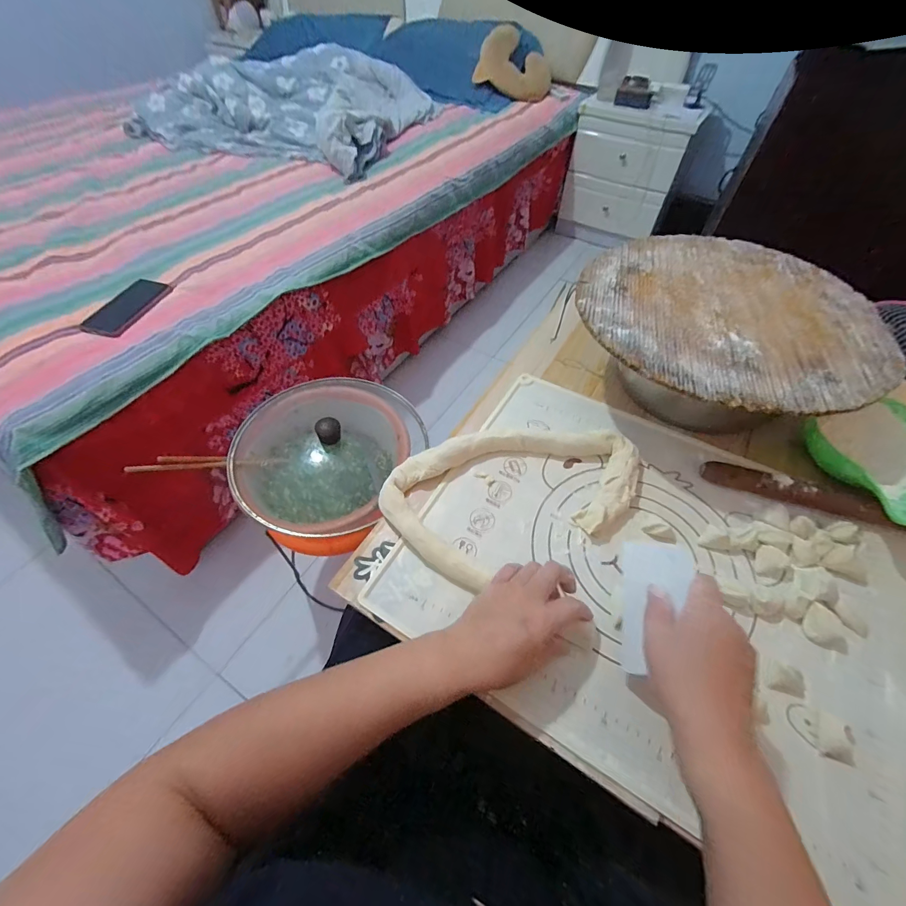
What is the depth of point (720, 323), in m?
0.484
